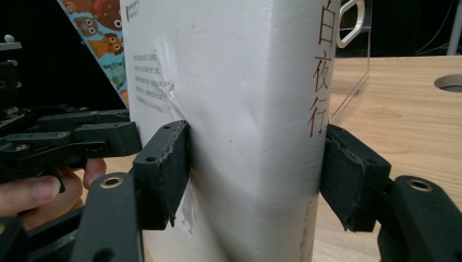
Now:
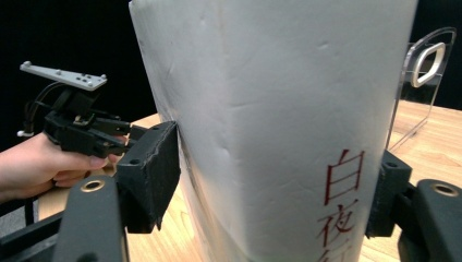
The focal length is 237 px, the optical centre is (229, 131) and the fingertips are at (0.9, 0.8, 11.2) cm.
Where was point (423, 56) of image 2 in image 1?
[341, 11]
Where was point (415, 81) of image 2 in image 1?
[339, 41]
